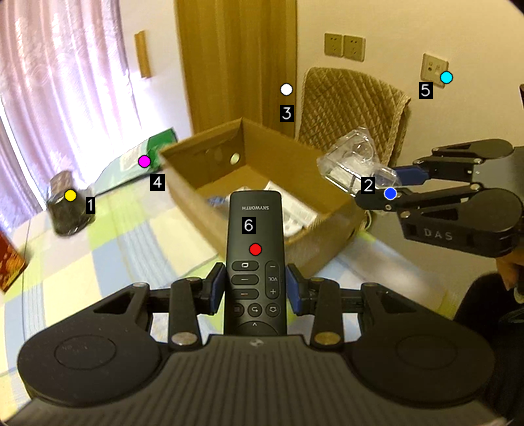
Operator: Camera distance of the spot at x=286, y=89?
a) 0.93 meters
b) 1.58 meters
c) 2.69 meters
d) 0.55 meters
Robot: a
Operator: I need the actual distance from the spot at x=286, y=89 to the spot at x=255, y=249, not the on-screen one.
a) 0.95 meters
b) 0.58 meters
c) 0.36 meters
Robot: a
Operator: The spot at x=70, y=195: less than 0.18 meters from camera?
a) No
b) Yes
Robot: a
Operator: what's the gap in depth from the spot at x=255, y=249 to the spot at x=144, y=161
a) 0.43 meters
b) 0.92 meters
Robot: a
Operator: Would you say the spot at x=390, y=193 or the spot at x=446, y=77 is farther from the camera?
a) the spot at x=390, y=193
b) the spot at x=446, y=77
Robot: b
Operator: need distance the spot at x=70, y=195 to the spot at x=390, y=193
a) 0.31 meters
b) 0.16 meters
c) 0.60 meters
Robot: c
